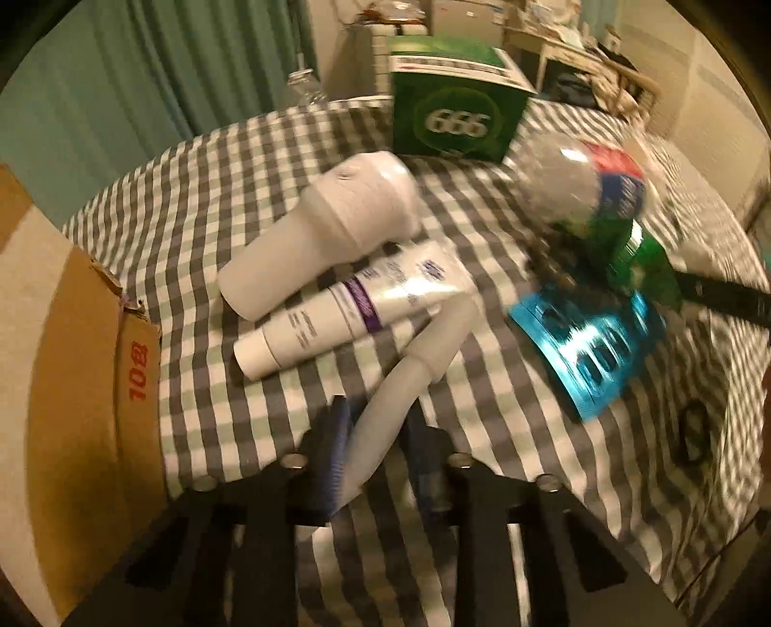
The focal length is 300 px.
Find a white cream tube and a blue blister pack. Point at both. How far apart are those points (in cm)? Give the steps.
White cream tube: at (408, 281), depth ≈ 13.1 cm
Blue blister pack: at (592, 351), depth ≈ 11.5 cm
Gap in the image plane ≈ 9.6 cm
Depth gap = 13.1 - 11.5 = 1.6 cm
Straight-line distance = √(gap in the image plane² + depth gap²) = √(9.6² + 1.6²) = 9.7 cm
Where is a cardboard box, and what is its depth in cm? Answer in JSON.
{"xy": [461, 96], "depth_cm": 13.2}
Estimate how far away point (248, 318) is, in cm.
12.7
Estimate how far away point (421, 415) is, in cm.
10.5
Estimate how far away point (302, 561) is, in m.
0.090
